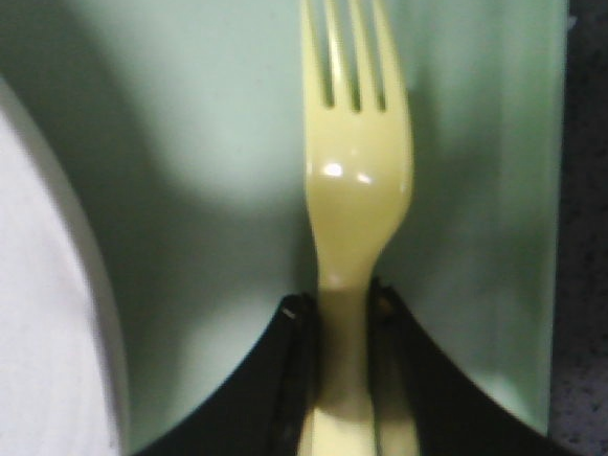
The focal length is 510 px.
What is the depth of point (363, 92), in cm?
11.0
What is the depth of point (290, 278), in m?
0.127
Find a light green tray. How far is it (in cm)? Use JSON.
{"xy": [152, 64], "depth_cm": 12.1}
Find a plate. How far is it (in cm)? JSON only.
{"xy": [61, 350], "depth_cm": 10.9}
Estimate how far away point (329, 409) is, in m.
0.106
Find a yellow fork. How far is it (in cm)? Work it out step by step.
Pixel: (359, 165)
Edges: (310, 221), (400, 221)
Apparent span = 400 − 310 = 90 px
Real span ≈ 1.9 cm
Distance = focal length × real span ÷ apparent span = 510 × 1.9 ÷ 90 = 10.8 cm
